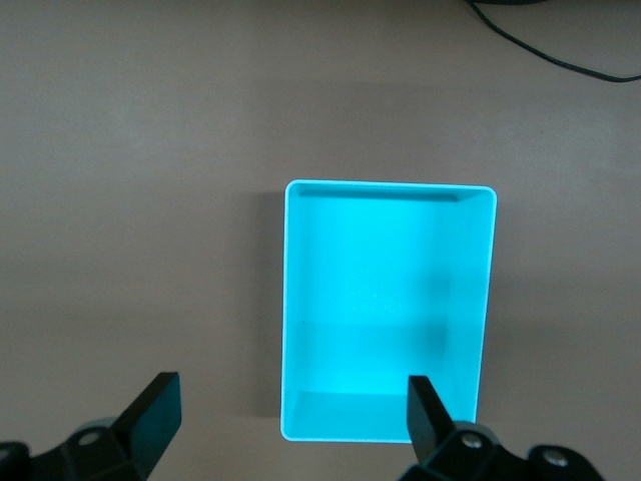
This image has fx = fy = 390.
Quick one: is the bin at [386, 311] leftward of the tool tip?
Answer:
no
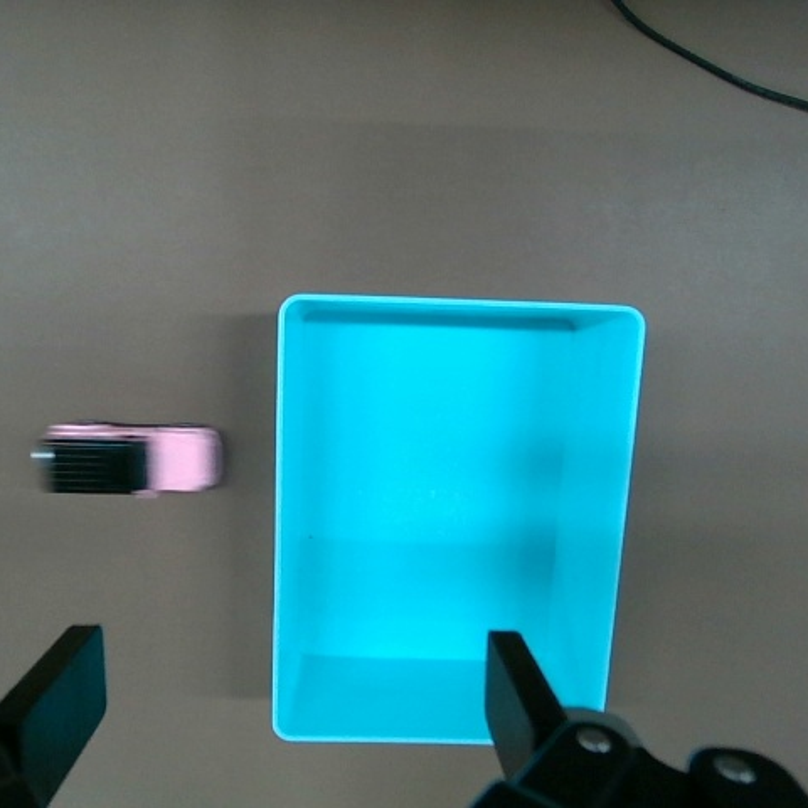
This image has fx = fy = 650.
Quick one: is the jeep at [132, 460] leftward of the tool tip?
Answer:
yes
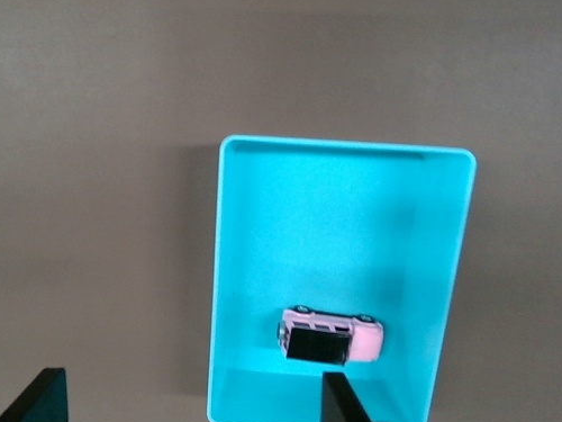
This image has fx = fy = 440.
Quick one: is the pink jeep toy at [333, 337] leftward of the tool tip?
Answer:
no
